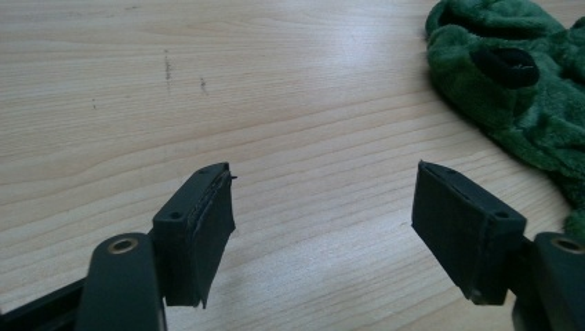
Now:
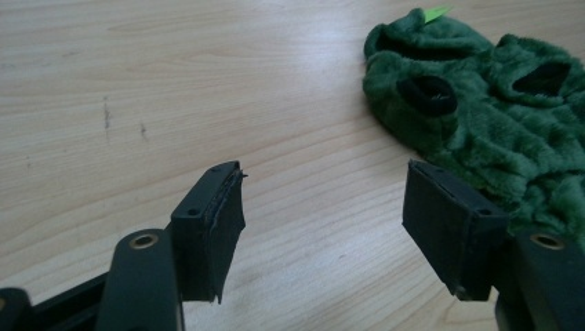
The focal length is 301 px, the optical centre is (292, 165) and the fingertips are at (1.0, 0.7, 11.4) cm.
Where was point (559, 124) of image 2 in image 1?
out of view
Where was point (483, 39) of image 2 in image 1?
[555, 21]
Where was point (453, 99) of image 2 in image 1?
[535, 71]
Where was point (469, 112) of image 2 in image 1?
[545, 90]
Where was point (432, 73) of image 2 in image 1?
[509, 45]
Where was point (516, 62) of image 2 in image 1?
out of view
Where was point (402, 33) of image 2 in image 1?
[468, 10]
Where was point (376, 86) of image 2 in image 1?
[444, 56]
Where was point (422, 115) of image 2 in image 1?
[499, 85]
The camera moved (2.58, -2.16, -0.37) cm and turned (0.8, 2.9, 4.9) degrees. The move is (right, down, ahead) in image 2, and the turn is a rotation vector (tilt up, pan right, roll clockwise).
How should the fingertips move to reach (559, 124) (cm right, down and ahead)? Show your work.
Match in image 1: out of view, so can't triangulate
Depth by eye ~ 19.8 cm
Right of the camera ~ 17.8 cm
Down from the camera ~ -2.7 cm
From the fingertips = (right, down, depth) - fingertips = (17.8, -2.7, 19.8) - (1.0, 0.7, 11.4) = (16.8, -3.4, 8.4) cm
Would the fingertips close on that exact spot? no
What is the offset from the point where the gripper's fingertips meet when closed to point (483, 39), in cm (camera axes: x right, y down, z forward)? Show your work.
Match in image 1: (555, 21)
Lens distortion: small
Without the rotation = (555, 21) rotated by (-0.8, -2.9, -4.9) degrees = (515, 12)
Shift in x = 515 - 483 = 32 px
Pixels from centre = 515 - 292 = 223 px
Depth = (focal length * move right - pixels from centre * move ahead) / shift = (301 * 2.58 - 223 * (-0.37)) / 32 = (776.58 - (-82.51)) / 32 = 859.09 / 32 = 26.8 cm
Right of the camera ~ 17.2 cm
Down from the camera ~ -11.5 cm
From the fingertips = (right, down, depth) - fingertips = (17.2, -11.5, 26.8) - (1.0, 0.7, 11.4) = (16.2, -12.2, 15.4) cm
Would the fingertips close on that exact spot? no
